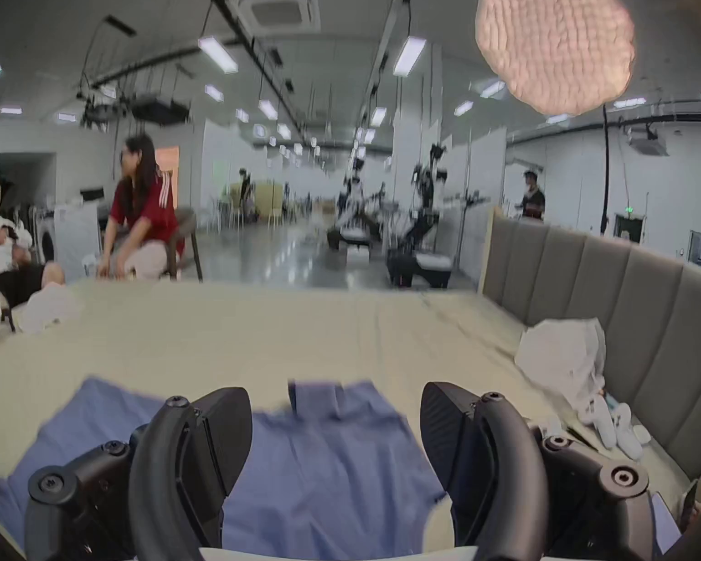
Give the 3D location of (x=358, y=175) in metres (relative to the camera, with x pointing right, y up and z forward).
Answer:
(0.141, 1.663, 3.879)

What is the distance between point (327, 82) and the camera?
5.753 meters

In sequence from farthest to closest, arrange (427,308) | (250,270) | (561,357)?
(250,270), (427,308), (561,357)

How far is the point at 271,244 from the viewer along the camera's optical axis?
446.2 centimetres

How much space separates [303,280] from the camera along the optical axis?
107.66 inches

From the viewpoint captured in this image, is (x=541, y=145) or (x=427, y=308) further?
(x=541, y=145)

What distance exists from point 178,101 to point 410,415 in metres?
8.014

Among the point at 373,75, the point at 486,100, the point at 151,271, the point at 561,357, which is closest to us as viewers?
the point at 561,357

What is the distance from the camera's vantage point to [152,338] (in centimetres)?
53.2

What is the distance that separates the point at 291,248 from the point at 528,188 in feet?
13.258

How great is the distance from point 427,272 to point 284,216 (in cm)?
525.4

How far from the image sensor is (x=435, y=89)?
478.3cm

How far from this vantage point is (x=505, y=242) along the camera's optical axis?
2.940 feet

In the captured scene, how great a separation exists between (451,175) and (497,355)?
365.5 centimetres

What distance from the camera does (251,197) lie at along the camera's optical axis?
257.02 inches

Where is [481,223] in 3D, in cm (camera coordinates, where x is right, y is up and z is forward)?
(152.9, 65.4, 274.0)

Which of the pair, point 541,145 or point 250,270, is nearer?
point 250,270

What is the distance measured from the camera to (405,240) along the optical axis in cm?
268.6

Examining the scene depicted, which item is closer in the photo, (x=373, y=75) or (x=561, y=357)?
(x=561, y=357)

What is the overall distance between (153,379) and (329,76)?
25.090 ft

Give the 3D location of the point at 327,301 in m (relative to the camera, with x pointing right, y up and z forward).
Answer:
(-0.080, -0.073, 0.899)

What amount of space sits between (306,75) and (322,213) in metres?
3.946

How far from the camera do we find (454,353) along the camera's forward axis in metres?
0.614
